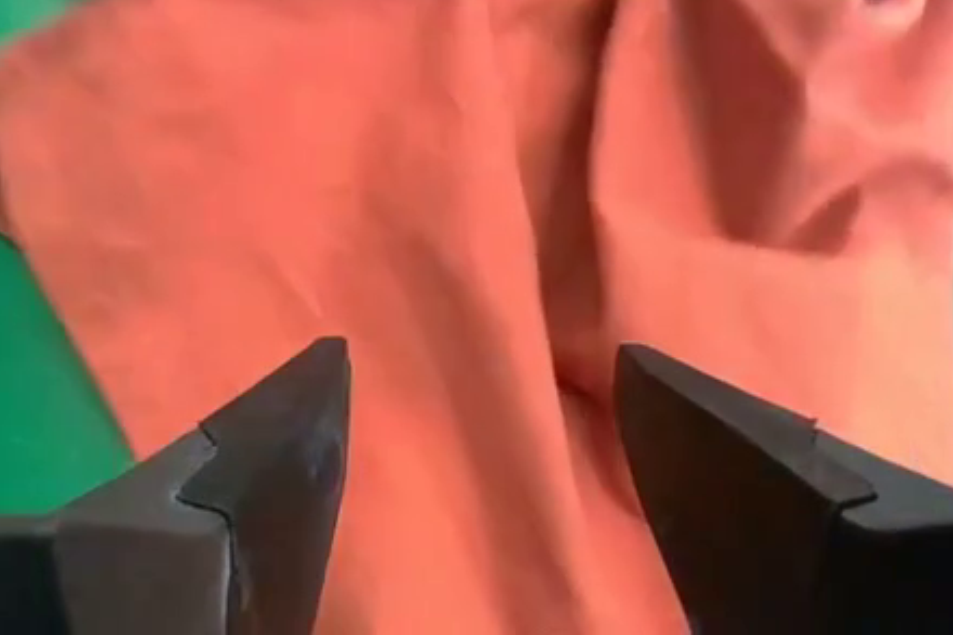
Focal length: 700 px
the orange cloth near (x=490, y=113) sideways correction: right by 5 mm
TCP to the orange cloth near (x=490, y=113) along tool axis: 59 mm
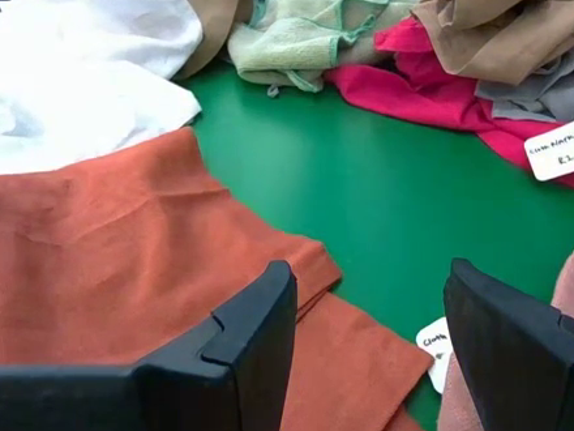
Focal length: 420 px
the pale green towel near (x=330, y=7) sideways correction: left by 11 mm
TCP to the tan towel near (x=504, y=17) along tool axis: 260 mm
